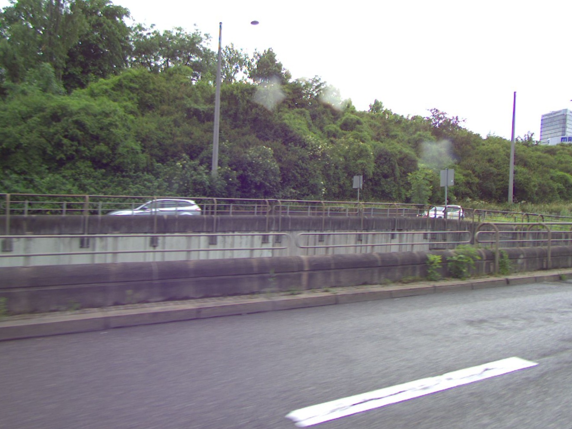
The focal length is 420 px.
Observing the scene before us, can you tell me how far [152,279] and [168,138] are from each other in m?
21.1

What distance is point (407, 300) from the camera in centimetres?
763

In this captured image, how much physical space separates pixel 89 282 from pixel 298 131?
27.8 m

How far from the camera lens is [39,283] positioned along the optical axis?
5393 millimetres

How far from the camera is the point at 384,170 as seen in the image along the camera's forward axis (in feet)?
119

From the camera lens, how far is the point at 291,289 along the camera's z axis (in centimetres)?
748

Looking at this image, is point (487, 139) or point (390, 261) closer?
point (390, 261)

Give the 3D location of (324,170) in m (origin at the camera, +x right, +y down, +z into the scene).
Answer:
(2.78, -3.16, 32.27)

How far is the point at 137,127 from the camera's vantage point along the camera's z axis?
2481 cm

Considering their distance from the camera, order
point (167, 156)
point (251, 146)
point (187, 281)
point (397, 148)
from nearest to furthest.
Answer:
point (187, 281) → point (167, 156) → point (251, 146) → point (397, 148)

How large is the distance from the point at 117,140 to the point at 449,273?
19.3 m

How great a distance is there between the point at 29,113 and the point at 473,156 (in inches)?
1605

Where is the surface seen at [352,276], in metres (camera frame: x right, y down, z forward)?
(1.28, 1.16, 8.57)

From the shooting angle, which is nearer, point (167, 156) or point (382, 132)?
point (167, 156)

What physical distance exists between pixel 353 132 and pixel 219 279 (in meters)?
31.6

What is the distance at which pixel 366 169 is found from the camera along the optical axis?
3443 cm

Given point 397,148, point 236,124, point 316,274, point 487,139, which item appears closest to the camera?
point 316,274

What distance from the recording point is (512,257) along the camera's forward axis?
11656mm

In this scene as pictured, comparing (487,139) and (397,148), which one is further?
(487,139)

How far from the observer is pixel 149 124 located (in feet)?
82.7

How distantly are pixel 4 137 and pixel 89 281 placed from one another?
61.0 feet

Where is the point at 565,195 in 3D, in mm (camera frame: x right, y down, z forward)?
(31563, -2016, 52171)

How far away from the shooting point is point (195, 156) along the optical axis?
85.1 ft
